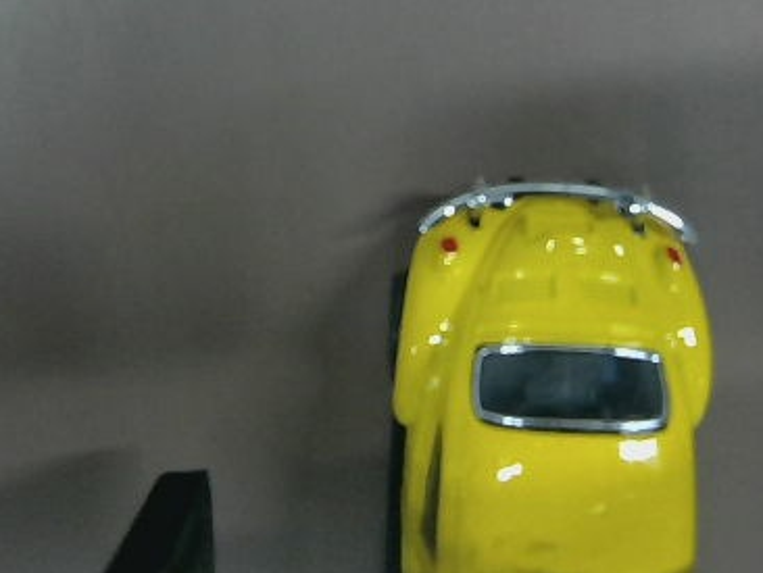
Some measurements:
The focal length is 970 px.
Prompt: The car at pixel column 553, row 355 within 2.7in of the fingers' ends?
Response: yes

